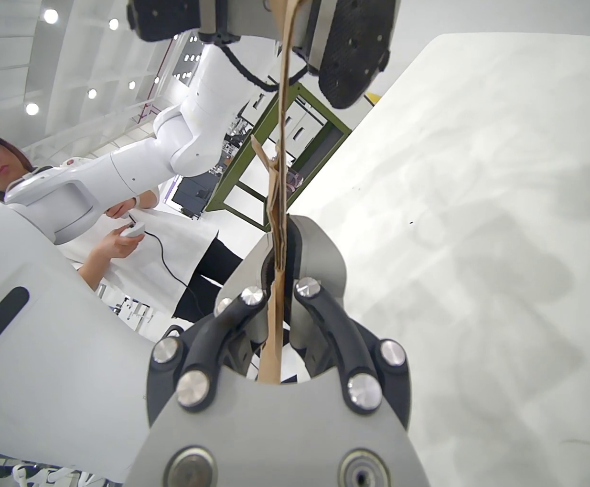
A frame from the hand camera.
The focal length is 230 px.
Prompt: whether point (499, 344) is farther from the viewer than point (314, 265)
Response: Yes.

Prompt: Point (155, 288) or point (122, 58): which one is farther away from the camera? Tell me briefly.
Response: Farther: point (122, 58)

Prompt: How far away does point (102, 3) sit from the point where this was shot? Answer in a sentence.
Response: I'd estimate 117.6 in.

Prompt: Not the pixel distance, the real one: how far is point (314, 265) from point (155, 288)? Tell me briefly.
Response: Best guess: 32.3 in.

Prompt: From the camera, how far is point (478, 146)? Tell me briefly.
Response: Maybe 11.2 in.

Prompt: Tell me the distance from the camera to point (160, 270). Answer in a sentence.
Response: I'd estimate 29.7 in.

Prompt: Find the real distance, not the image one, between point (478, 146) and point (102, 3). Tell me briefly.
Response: Roughly 229.1 in in a straight line.

